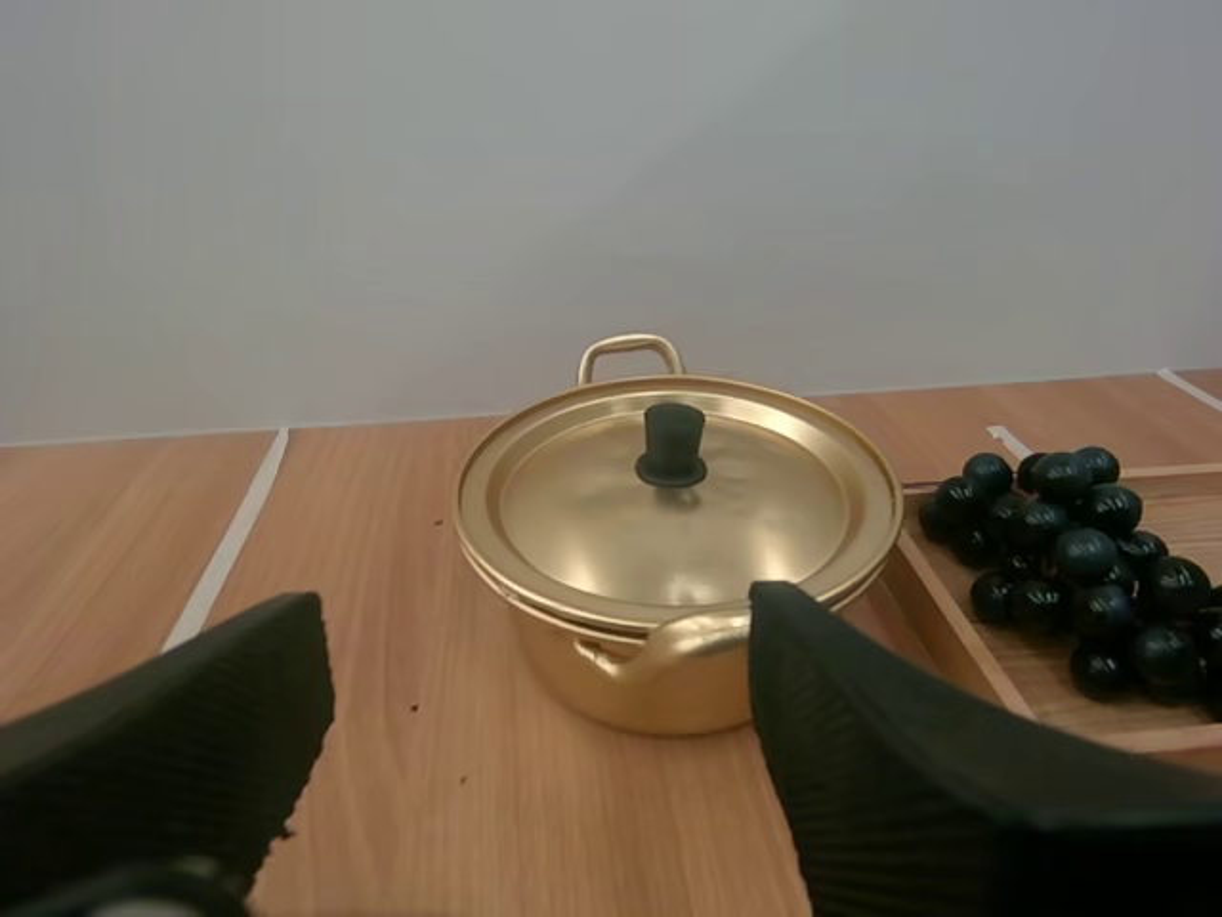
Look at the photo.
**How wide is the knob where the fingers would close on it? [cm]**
2.1 cm

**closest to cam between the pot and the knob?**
The pot

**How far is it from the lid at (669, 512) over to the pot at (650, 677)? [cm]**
6.6 cm

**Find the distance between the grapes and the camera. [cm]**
27.7 cm

